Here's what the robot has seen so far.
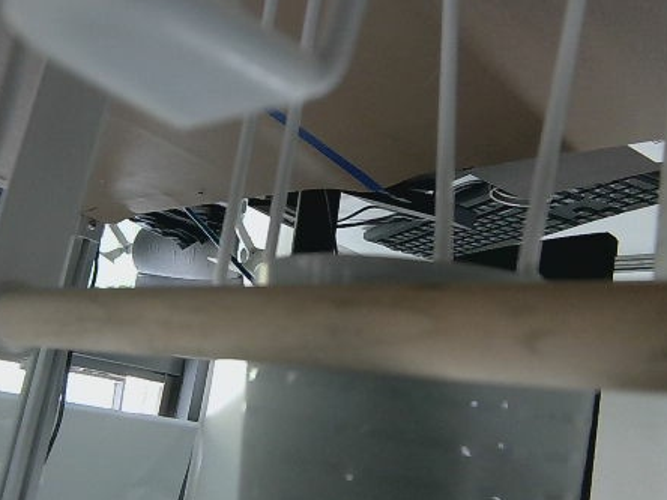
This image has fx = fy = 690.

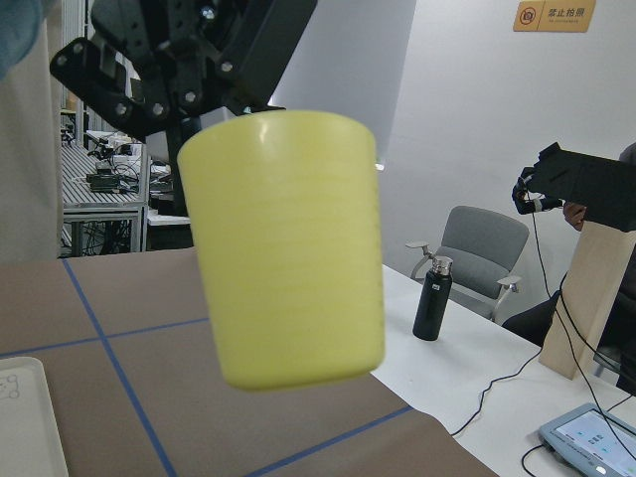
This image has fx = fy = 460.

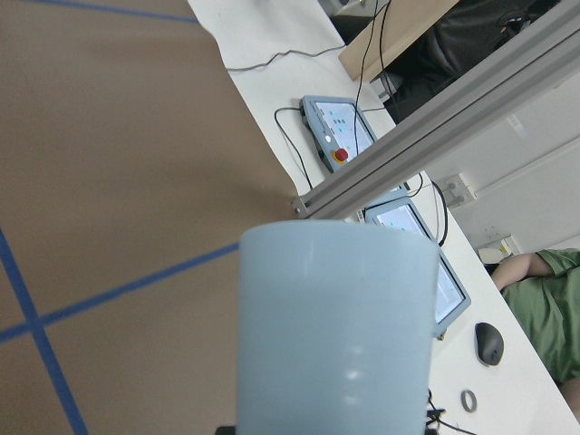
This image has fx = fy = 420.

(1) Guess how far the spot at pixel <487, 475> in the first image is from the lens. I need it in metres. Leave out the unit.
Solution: 0.103
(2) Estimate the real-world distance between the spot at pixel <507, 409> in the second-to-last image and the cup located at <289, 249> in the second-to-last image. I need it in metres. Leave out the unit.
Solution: 1.024
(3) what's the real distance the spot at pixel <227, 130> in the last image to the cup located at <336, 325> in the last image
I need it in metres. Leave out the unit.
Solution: 0.569
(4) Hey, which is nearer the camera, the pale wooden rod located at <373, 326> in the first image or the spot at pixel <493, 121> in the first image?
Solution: pale wooden rod located at <373, 326> in the first image
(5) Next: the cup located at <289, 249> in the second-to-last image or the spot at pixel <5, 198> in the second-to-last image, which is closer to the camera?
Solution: cup located at <289, 249> in the second-to-last image
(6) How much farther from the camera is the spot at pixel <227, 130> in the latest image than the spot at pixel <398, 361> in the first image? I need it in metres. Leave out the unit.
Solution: 0.542
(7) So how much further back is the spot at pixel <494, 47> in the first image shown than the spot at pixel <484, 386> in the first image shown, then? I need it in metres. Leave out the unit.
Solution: 0.222
